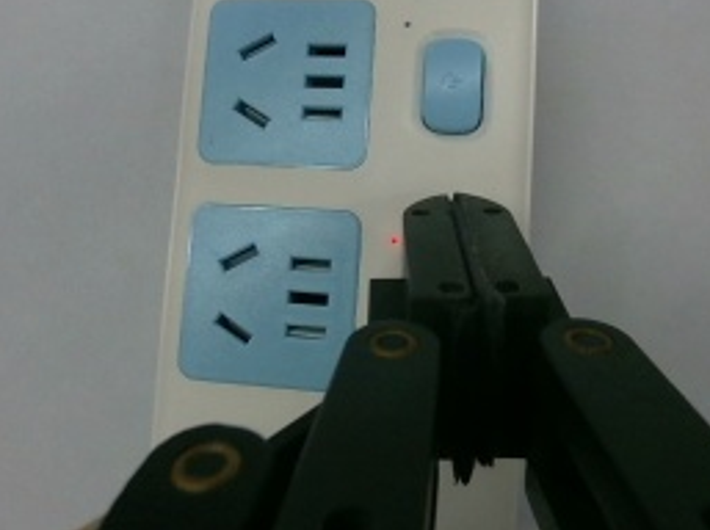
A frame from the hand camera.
**Measure longest side of the switch at (454, 56). Roughly is fine.**
2 centimeters

**how wide would u say the switch at (454, 56) is
Roughly is fine.**
1 centimeter

